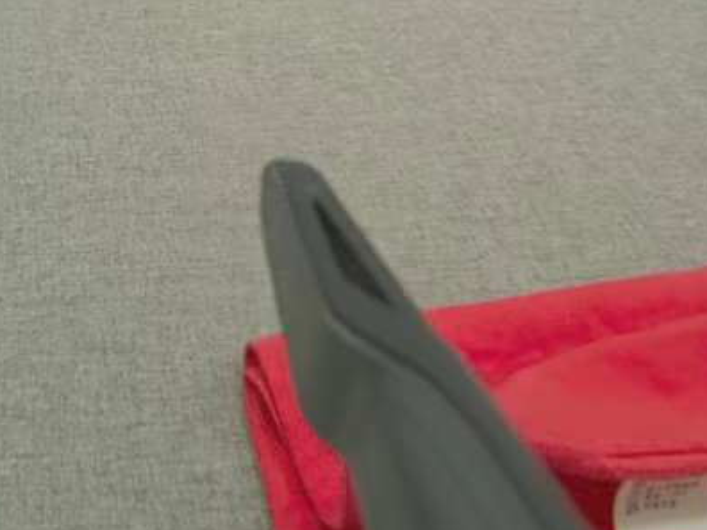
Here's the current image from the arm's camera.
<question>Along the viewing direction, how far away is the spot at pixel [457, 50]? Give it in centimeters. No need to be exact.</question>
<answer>35</answer>
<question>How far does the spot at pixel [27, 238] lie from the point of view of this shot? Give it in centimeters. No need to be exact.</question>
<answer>24</answer>
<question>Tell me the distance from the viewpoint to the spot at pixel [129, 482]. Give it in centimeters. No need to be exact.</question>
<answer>21</answer>
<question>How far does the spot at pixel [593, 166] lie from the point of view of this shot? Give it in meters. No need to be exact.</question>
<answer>0.31</answer>
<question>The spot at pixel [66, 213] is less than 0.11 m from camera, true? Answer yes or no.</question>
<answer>No.</answer>
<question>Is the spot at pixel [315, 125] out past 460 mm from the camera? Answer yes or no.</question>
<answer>No.</answer>
